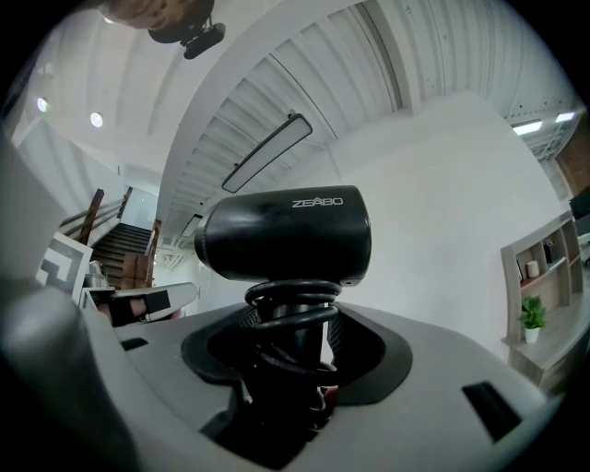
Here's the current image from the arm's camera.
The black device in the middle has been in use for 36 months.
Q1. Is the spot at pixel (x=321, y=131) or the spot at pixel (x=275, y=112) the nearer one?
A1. The spot at pixel (x=275, y=112)

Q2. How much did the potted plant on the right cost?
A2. Can't tell from the photo

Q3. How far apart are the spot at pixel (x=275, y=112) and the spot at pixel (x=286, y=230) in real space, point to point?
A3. ~60.2 inches

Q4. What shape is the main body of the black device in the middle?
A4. Roughly a cylinder

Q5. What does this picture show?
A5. A fisheye view of a black device with a coiled cable on a grey surface, inside a white room with stairs on the left and shelves with a green plant on the right.

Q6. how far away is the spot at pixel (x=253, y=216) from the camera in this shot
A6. ~3.6 inches

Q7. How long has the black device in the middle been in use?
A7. 36 months

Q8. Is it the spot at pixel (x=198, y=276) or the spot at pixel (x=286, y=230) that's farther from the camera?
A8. The spot at pixel (x=198, y=276)

